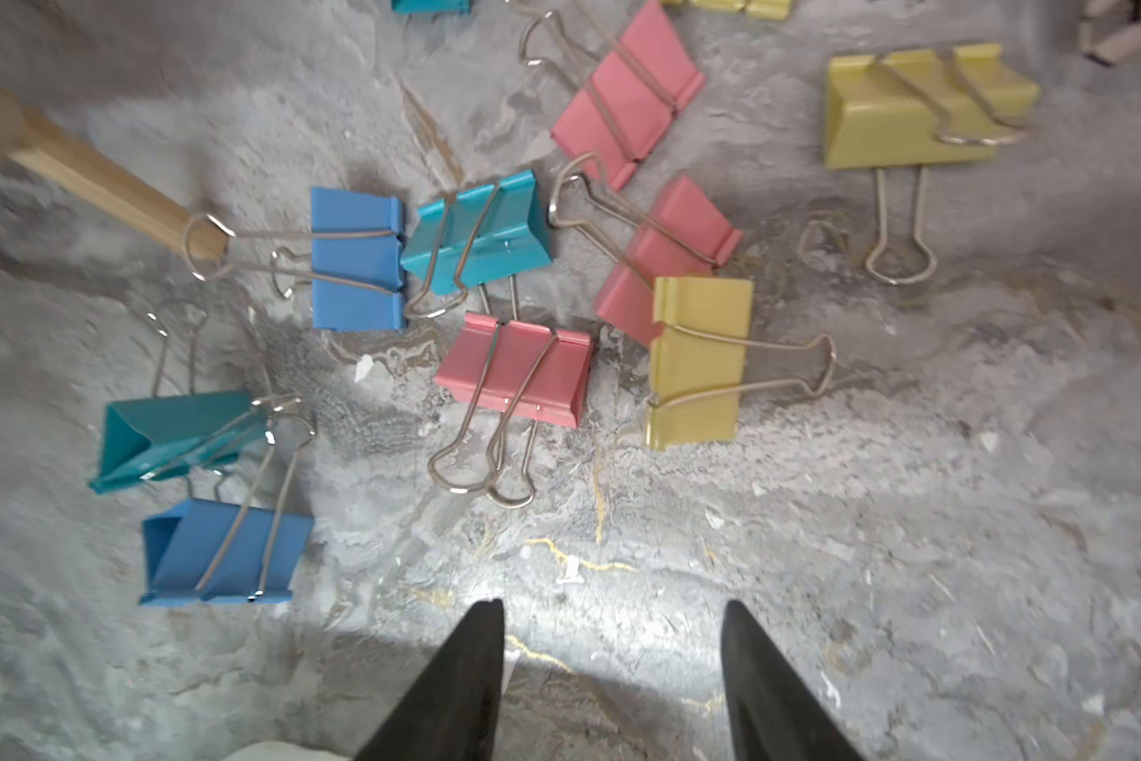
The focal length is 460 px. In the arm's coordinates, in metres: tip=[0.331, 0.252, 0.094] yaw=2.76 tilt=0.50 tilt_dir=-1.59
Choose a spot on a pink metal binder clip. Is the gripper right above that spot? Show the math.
Pink metal binder clip: pixel (645, 81)
Where the gripper would land: (656, 504)
Error right in the image ≈ -0.003 m
Error up in the image ≈ 0.141 m
Image right, in the arm's axes = (cos(yaw), sin(yaw)) = (cos(2.76), sin(2.76)) = (-0.928, 0.372)
Image up, in the arm's axes = (-sin(yaw), cos(yaw)) = (-0.372, -0.928)
Move = error right × image right + error up × image up = -0.003 × (-0.928, 0.372) + 0.141 × (-0.372, -0.928) = (-0.050, -0.132) m
Target = tip + move = (0.331, 0.252) + (-0.050, -0.132) = (0.281, 0.120) m
Distance to move = √((-0.050)² + (-0.132)²) = 0.141 m
Lined up (within 0.02 m)? 0.141 ≥ 0.02, so no
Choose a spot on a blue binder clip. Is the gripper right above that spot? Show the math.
Blue binder clip: pixel (479, 240)
Where the gripper would land: (656, 504)
Error right in the image ≈ -0.062 m
Error up in the image ≈ 0.091 m
Image right, in the arm's axes = (cos(yaw), sin(yaw)) = (cos(2.76), sin(2.76)) = (-0.928, 0.372)
Image up, in the arm's axes = (-sin(yaw), cos(yaw)) = (-0.372, -0.928)
Move = error right × image right + error up × image up = -0.062 × (-0.928, 0.372) + 0.091 × (-0.372, -0.928) = (0.024, -0.108) m
Target = tip + move = (0.331, 0.252) + (0.024, -0.108) = (0.355, 0.144) m
Distance to move = √(0.024² + (-0.108)²) = 0.111 m
Lined up (within 0.02 m)? 0.111 ≥ 0.02, so no
